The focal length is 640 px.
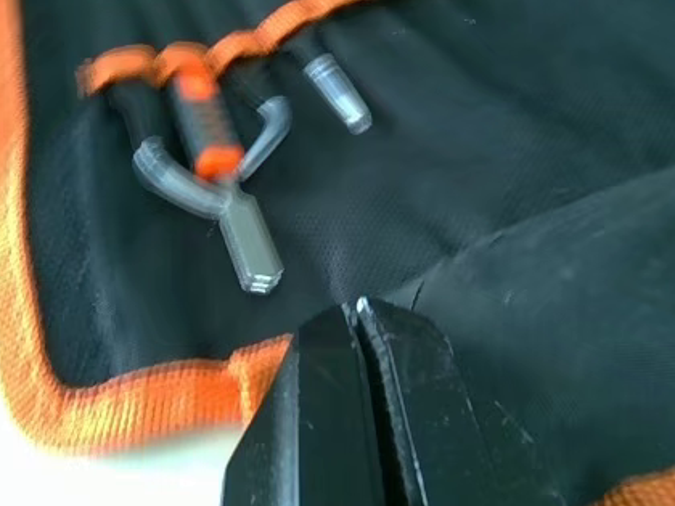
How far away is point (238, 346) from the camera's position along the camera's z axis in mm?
106

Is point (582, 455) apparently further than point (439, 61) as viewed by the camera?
No

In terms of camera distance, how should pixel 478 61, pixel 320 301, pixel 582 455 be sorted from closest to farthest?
pixel 582 455
pixel 320 301
pixel 478 61

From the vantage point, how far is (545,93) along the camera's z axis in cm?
13.3

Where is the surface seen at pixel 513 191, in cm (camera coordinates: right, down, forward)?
(3.1, -1.1, 11.6)

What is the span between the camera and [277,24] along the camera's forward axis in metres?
0.157

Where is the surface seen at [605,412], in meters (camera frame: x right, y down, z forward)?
(0.036, 0.022, 0.087)

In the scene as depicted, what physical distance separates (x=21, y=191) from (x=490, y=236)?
9.3 centimetres

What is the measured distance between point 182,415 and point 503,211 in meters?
0.065

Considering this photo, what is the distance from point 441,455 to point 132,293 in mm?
67

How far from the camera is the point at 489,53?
14.4 centimetres

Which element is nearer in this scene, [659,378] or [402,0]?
[659,378]

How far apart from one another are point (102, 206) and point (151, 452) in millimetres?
52

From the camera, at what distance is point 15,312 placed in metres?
0.108

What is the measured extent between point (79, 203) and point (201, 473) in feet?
0.202

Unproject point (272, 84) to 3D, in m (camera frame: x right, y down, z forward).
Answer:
(-0.015, -0.039, 0.146)

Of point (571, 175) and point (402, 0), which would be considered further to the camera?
point (402, 0)

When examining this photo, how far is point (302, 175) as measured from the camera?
0.419ft

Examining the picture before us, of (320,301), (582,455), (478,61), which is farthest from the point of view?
(478,61)

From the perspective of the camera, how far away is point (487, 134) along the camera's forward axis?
127mm

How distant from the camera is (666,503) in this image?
0.081 m

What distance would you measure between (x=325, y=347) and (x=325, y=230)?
1.65 inches

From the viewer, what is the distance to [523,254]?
10.6 centimetres
